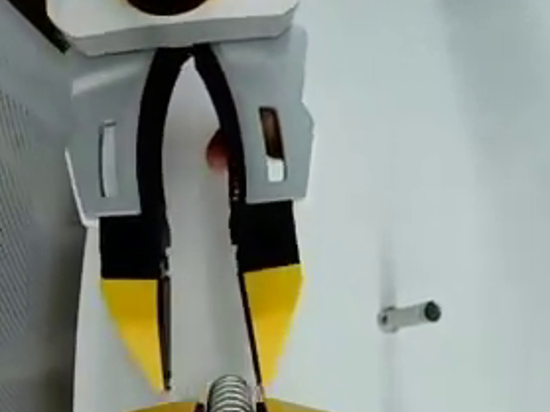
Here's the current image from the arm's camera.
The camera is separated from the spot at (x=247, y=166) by 14 centimeters.
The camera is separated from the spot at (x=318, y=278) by 26 centimeters.
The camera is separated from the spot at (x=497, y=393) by 25 centimeters.
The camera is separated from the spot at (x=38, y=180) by 24 centimeters.
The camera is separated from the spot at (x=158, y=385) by 14 centimeters.
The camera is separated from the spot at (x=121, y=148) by 13 centimeters.
